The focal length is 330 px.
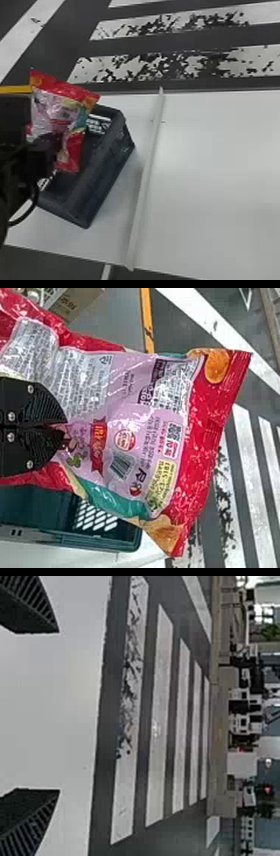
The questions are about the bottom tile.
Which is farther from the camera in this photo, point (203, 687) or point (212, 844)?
point (212, 844)

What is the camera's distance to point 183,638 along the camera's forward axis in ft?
14.597

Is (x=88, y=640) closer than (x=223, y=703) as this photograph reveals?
Yes

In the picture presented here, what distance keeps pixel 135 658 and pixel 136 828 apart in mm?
1472

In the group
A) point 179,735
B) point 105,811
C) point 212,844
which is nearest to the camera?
point 105,811

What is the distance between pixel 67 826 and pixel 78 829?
1.38 inches

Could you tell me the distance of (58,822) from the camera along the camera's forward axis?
53.1 centimetres

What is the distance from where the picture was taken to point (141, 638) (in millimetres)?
2940

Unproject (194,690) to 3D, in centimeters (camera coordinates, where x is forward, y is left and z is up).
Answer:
(513.8, -86.9, 40.8)

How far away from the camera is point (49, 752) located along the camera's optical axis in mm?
509

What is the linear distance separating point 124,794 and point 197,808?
310.1 cm

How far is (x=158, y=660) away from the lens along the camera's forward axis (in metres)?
3.414

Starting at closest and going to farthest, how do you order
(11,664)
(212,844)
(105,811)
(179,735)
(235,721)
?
(11,664)
(105,811)
(179,735)
(212,844)
(235,721)

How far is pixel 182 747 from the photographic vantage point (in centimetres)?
439.5

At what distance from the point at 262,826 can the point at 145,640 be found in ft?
41.206

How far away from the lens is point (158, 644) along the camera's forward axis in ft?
11.179

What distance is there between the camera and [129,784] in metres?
2.742

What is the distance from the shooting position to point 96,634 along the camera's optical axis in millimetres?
639

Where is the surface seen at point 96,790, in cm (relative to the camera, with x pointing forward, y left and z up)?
(222.9, 28.4, -49.1)

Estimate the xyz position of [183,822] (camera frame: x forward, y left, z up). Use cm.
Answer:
(457.8, -62.1, -148.0)

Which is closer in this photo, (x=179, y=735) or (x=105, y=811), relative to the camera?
(x=105, y=811)

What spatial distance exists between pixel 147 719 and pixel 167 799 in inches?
44.67

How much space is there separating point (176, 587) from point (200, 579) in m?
1.741
